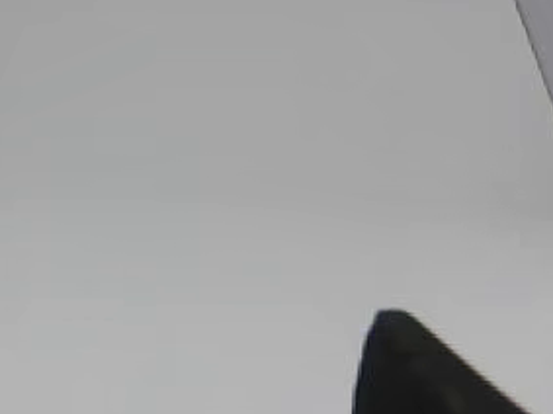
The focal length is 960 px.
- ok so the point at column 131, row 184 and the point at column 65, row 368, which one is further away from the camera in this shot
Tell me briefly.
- the point at column 131, row 184
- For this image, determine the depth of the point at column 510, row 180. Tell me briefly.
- Estimated at 45.7 cm.
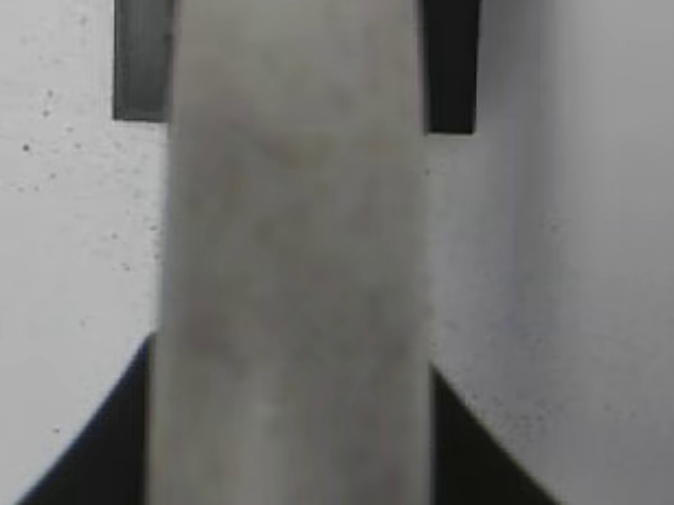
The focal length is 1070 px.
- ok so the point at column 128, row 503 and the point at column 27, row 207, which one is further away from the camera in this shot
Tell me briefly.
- the point at column 27, row 207
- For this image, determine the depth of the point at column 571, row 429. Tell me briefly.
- Estimated at 24.6 cm.
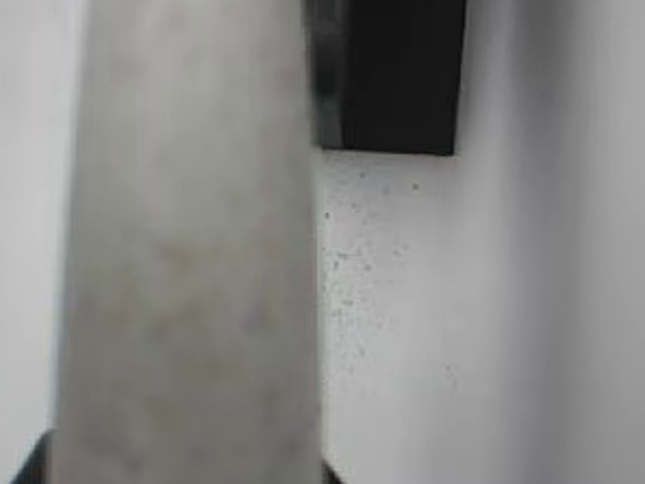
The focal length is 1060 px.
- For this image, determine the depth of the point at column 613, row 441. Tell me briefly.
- Estimated at 29.7 cm.
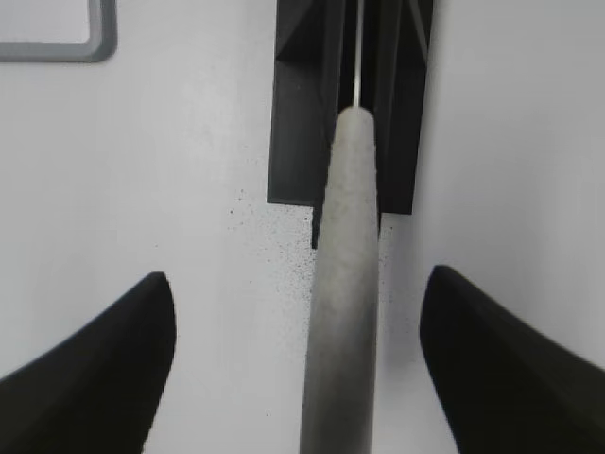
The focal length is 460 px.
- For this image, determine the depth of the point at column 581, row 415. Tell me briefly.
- Estimated at 6.5 cm.
